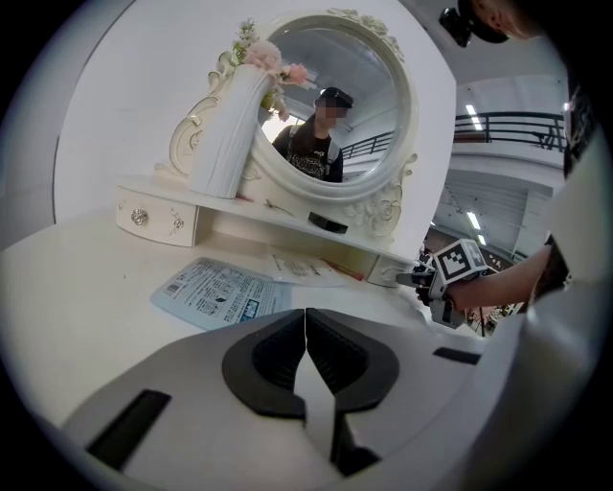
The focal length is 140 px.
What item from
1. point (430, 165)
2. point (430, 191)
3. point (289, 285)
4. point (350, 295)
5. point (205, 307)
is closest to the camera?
point (205, 307)

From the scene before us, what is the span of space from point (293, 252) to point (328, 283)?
0.118 meters

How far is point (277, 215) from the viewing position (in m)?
0.242

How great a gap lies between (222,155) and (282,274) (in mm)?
215

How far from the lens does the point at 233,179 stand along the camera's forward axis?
0.217 meters

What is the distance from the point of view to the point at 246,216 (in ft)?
0.665

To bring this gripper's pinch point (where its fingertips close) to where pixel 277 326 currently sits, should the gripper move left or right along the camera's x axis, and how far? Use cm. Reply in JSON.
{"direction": "left", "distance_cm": 2.5}

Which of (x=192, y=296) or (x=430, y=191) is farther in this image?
(x=430, y=191)

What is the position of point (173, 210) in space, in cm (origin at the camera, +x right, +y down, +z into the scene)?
(-19.8, -5.0, 17.1)

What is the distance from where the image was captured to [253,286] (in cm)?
18.4

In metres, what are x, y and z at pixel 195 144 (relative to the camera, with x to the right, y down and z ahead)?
(-0.220, -0.201, 0.216)

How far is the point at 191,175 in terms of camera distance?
0.182m

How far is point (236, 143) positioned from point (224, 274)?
20.5cm

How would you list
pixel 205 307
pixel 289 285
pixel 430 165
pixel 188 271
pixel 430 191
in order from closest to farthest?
pixel 205 307 → pixel 188 271 → pixel 289 285 → pixel 430 165 → pixel 430 191

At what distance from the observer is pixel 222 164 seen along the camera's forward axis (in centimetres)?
19.2

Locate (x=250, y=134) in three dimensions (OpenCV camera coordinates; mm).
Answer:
(-97, -194, 213)

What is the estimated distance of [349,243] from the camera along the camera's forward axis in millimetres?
275

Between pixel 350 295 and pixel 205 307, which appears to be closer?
pixel 205 307

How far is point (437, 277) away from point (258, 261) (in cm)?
34.7

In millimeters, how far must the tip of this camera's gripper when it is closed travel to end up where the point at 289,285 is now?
114

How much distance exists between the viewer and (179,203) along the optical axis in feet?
0.564

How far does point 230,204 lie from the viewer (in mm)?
196

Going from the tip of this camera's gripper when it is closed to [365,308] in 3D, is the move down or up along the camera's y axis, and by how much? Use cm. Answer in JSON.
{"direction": "down", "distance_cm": 6.1}

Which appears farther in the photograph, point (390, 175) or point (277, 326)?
point (390, 175)

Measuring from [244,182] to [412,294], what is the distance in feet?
1.780

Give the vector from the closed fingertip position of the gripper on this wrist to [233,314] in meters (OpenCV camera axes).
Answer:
(-0.081, 0.019, 0.020)

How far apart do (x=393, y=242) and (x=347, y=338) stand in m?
0.502
